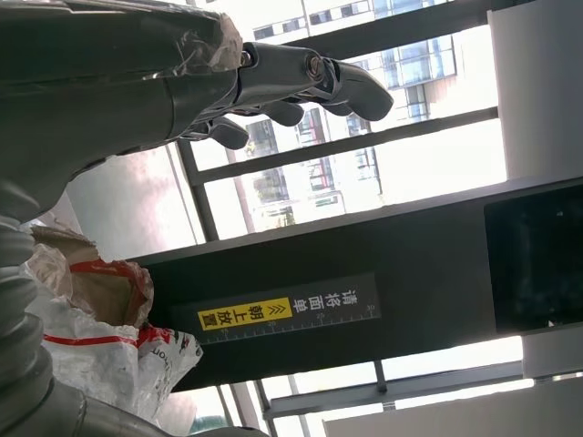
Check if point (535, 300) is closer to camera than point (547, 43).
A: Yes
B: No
A

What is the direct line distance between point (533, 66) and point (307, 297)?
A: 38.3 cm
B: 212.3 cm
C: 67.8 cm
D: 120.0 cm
B

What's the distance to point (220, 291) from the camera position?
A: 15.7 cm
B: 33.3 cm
B

